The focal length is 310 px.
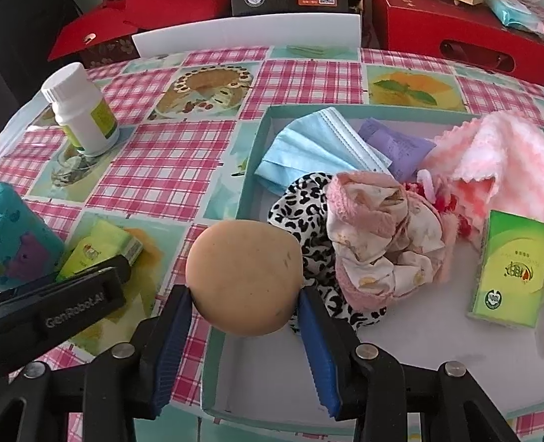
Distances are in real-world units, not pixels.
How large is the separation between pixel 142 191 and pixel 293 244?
7.25 inches

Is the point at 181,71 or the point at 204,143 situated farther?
the point at 181,71

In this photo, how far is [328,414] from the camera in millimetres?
140

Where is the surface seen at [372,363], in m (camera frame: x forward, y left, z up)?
(0.074, -0.028, -0.039)

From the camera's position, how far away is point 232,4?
0.388m

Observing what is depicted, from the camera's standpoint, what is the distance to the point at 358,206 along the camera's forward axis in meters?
0.123

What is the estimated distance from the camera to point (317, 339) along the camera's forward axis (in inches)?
3.57

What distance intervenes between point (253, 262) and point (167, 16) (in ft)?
1.685

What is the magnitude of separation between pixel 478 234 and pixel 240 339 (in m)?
0.173

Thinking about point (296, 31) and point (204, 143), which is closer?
point (204, 143)

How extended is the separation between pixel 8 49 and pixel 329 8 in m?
0.743

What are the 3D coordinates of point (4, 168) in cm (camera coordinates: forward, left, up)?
(31.6, 38.6, 7.5)

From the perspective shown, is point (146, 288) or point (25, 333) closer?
point (25, 333)

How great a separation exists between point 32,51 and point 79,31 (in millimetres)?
154

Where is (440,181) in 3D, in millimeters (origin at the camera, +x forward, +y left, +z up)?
(185, -115, 25)

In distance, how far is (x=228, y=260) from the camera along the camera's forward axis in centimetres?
11.5

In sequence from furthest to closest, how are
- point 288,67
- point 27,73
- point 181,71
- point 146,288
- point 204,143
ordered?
point 27,73
point 181,71
point 288,67
point 204,143
point 146,288

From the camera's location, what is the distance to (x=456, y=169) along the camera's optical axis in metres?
0.189

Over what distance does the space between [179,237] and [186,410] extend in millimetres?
124

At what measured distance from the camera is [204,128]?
296mm

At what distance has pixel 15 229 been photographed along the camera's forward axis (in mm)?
170

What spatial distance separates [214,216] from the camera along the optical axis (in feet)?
0.751

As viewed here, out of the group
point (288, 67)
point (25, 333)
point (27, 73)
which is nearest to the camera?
point (25, 333)
